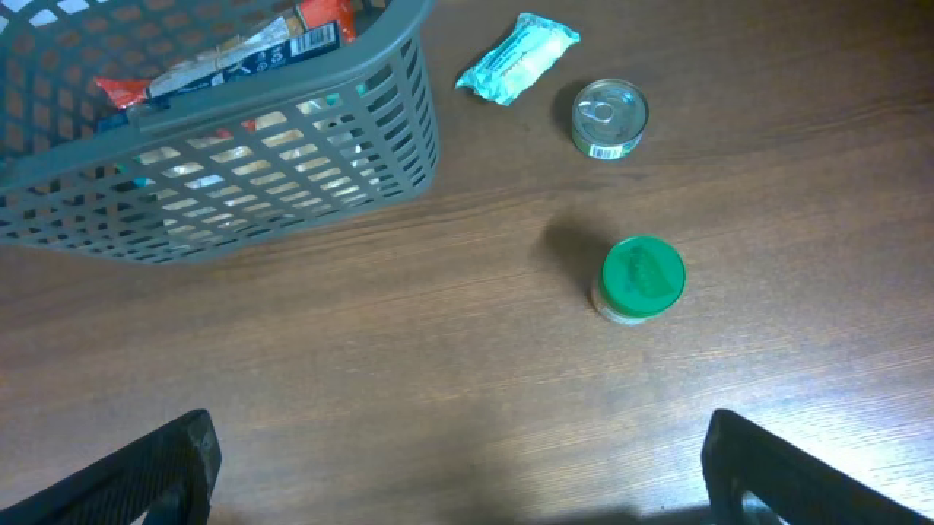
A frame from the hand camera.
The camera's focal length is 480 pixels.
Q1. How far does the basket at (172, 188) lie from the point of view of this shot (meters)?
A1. 0.329

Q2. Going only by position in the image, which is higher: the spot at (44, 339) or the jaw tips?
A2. The spot at (44, 339).

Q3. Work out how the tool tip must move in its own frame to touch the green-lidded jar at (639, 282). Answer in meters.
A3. right by 0.142, down by 0.103, forward by 0.271

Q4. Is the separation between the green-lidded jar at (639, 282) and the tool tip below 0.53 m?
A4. Yes.

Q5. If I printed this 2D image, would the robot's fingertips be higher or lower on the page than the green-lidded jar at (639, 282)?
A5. Lower.

